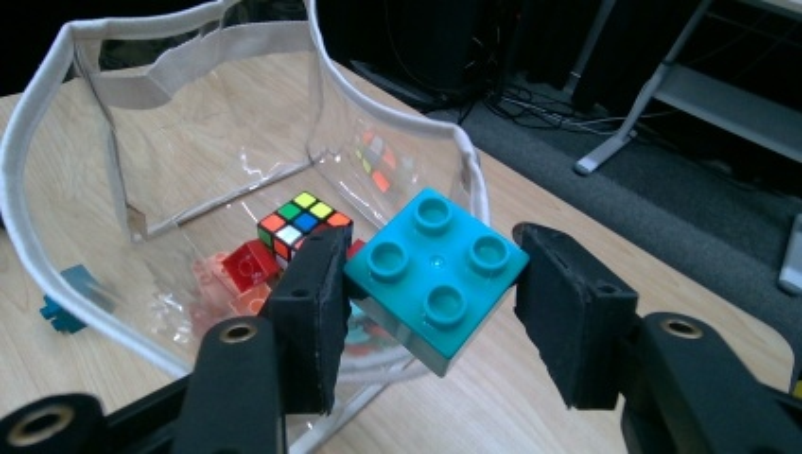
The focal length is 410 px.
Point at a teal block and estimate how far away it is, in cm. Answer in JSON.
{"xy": [432, 273], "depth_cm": 9.0}
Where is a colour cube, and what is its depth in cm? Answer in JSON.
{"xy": [305, 214], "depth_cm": 34.0}
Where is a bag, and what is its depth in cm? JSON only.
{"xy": [157, 118], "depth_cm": 28.5}
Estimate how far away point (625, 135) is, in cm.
181.0
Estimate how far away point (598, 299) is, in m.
0.069
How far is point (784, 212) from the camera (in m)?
1.685
